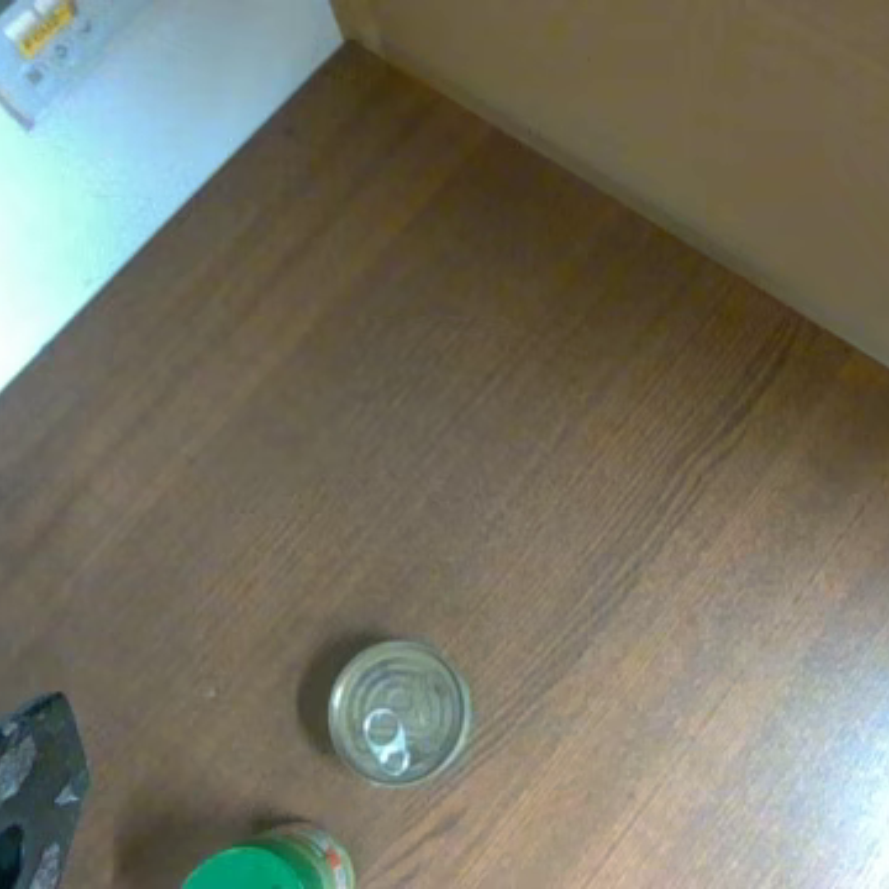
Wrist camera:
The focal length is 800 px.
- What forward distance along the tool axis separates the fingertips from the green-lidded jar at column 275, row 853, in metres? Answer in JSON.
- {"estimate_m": 0.187}
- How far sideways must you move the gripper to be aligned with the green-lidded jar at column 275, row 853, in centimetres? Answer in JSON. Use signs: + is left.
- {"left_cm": 10.7}
